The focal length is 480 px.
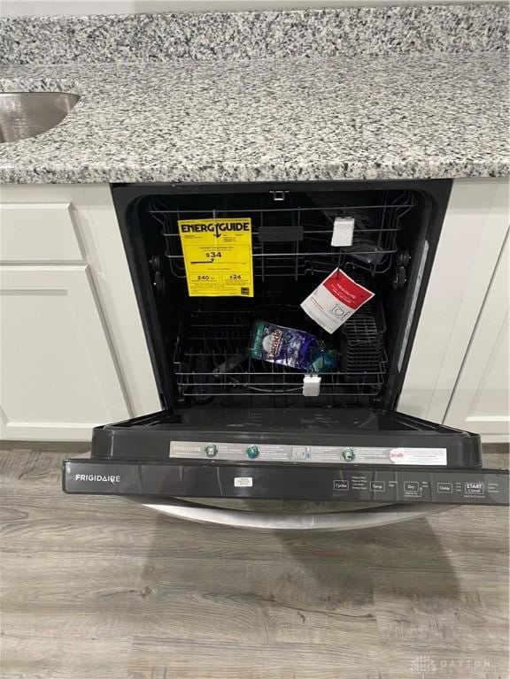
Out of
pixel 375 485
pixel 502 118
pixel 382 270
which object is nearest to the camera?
pixel 375 485

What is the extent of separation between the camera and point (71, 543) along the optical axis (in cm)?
126

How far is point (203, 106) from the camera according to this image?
3.18ft

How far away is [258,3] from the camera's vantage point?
3.89ft

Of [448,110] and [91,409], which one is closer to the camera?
[448,110]

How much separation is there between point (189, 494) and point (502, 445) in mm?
1064

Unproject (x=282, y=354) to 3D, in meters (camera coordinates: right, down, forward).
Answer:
(0.07, 0.04, 1.13)

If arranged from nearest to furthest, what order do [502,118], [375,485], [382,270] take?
[375,485] < [502,118] < [382,270]

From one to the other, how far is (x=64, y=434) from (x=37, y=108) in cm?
84

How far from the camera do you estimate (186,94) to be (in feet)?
3.39

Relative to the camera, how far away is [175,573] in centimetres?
120

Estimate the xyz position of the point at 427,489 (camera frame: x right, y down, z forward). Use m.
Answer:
(0.26, 0.23, 0.73)

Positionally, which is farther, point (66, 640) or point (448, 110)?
point (66, 640)

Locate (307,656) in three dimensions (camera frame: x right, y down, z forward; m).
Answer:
(0.12, 0.70, 1.07)

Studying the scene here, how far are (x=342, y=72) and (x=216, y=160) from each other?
539mm

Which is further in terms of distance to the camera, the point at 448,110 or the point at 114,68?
the point at 114,68

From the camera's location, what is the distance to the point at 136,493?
755mm

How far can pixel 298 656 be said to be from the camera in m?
1.07

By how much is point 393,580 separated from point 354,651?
0.19 metres

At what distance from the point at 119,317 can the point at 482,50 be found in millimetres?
1073

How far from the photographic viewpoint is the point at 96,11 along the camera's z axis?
1216mm

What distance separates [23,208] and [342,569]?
107 cm

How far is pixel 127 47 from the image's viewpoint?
1.20 metres
